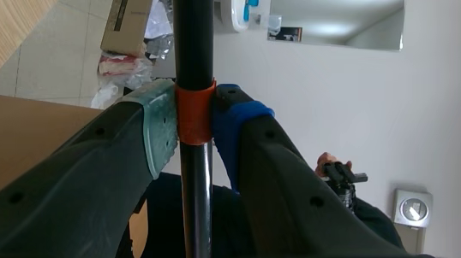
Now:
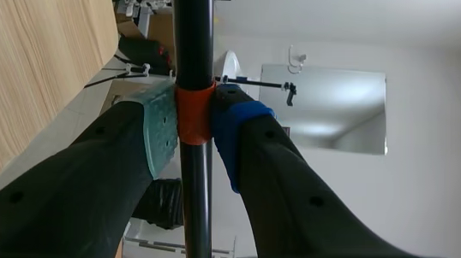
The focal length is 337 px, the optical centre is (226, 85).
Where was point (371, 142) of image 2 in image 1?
[386, 39]
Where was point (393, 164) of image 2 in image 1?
[406, 61]
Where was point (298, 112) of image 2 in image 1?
[313, 8]
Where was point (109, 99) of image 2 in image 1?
[117, 0]
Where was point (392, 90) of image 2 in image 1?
out of view
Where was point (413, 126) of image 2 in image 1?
[432, 23]
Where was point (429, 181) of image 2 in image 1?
[441, 77]
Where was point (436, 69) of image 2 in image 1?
out of view
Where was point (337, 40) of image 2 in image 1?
out of view
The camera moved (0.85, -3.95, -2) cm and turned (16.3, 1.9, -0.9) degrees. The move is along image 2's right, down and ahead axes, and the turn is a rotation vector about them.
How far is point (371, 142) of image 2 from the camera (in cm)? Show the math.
Match in image 1: (386, 39)
Lens distortion: small
With the camera's turn undone = (386, 39) rotated by (-16.3, -1.9, 0.9) degrees = (373, 138)
Disparity in y = 138 - 142 = -4 px, too small to triangulate
Depth: about 239.5 cm
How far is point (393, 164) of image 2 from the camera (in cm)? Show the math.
Match in image 1: (406, 61)
Lens distortion: small
With the camera's turn undone = (406, 61) rotated by (-16.3, -1.9, 0.9) degrees = (395, 160)
Disparity in y = 160 - 164 = -4 px, too small to triangulate
Depth: about 232.4 cm
